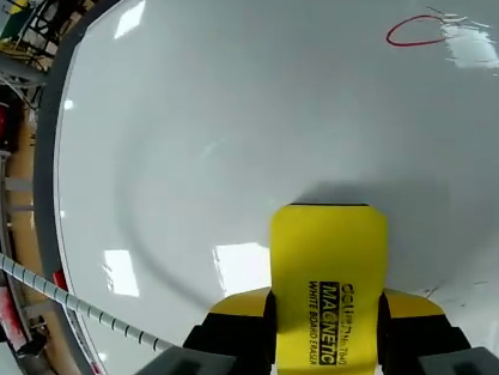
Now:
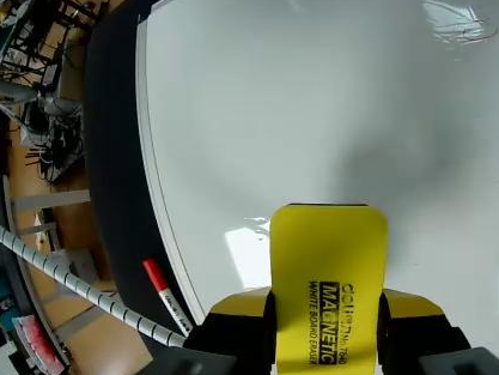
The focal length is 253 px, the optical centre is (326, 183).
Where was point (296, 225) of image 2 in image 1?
moved
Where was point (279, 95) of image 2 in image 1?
[126, 138]
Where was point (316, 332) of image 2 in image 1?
moved
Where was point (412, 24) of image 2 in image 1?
[295, 29]
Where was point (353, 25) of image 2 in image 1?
[213, 43]
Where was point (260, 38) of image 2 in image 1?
[130, 69]
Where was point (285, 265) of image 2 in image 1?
moved
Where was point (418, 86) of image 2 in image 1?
[273, 130]
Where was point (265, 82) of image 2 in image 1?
[120, 121]
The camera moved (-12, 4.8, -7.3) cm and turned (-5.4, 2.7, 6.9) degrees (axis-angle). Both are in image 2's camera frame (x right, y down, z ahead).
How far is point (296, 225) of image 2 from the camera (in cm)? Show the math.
In image 1: it moved, so can't triangulate
Depth ≈ 9.6 cm
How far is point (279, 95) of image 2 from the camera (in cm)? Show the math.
In image 1: (126, 138)
Lens distortion: too large to triangulate
Depth ≈ 20.5 cm
